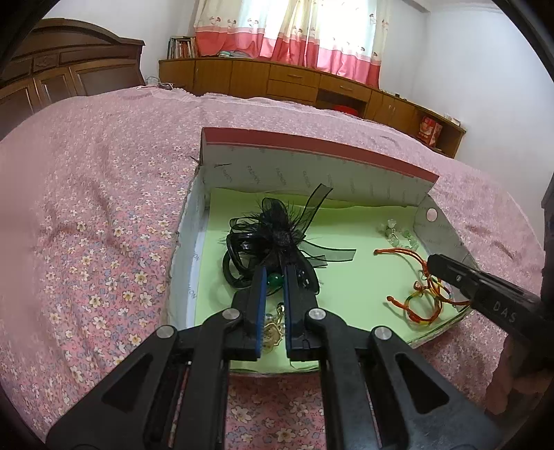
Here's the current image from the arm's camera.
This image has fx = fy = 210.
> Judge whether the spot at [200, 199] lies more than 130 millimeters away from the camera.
Yes.
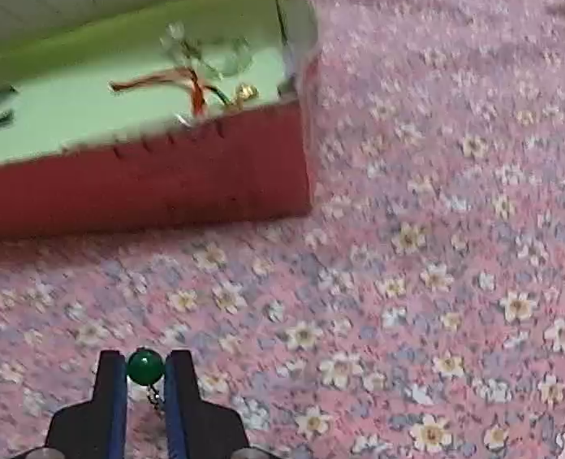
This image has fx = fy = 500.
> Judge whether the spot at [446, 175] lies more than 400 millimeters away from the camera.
No.
